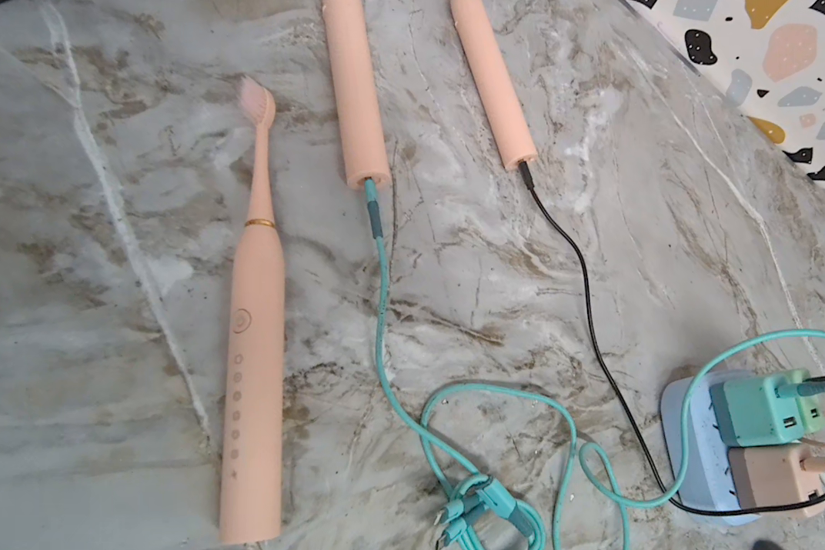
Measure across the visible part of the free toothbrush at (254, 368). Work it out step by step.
True span ~ 20.4 cm
Opposite edges: (249, 542), (264, 88)
Span in the image = sqrt((264 - 249)**2 + (542 - 88)**2) = 454 px
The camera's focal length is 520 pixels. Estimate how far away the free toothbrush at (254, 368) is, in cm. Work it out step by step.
Distance from the camera = focal length * true span / span in the image = 520 * 20.4 / 454 = 23.4 cm
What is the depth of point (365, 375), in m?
0.278
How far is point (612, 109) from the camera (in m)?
0.455
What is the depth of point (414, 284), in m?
0.308
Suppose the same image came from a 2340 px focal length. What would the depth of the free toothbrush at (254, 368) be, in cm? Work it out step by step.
Distance from the camera = focal length * true span / span in the image = 2340 * 20.4 / 454 = 105.1 cm
